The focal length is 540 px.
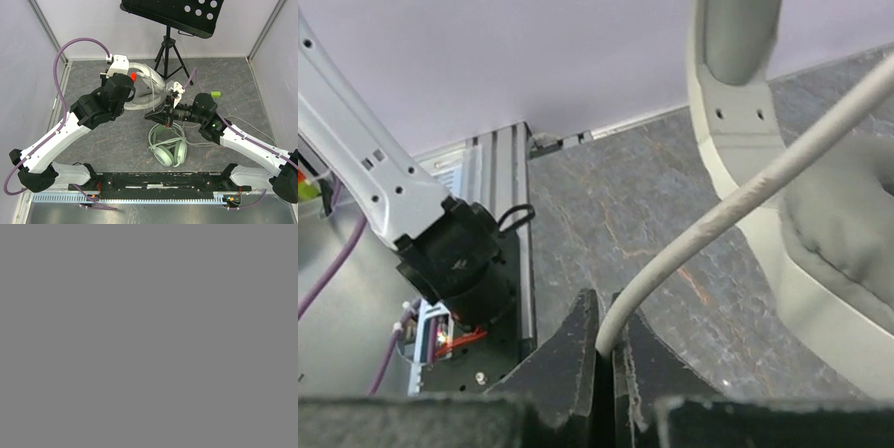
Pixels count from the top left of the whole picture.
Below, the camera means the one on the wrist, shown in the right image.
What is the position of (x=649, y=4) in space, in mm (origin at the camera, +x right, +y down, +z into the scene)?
(67, -273, 674)

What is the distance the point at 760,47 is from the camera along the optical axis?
20.4cm

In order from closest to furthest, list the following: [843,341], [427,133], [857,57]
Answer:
1. [843,341]
2. [857,57]
3. [427,133]

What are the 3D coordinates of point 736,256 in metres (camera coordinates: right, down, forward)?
(0.137, 0.032, 0.516)

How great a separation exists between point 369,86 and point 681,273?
483 millimetres

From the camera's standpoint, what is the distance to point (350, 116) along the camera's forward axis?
0.393 meters

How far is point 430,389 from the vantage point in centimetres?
50.9

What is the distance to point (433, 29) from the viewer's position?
67.1 centimetres

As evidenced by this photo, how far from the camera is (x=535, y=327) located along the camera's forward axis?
1.741 ft

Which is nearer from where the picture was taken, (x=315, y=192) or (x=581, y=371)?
(x=581, y=371)

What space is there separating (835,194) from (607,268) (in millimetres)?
424

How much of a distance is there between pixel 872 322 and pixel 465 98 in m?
0.692

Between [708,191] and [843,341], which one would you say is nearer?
[843,341]

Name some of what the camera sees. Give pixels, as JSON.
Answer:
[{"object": "pale cable", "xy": [822, 139]}]

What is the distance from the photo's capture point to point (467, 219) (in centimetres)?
45.5

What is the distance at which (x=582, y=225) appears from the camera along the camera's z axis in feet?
1.985

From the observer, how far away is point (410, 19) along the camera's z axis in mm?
660

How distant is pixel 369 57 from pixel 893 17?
693 millimetres
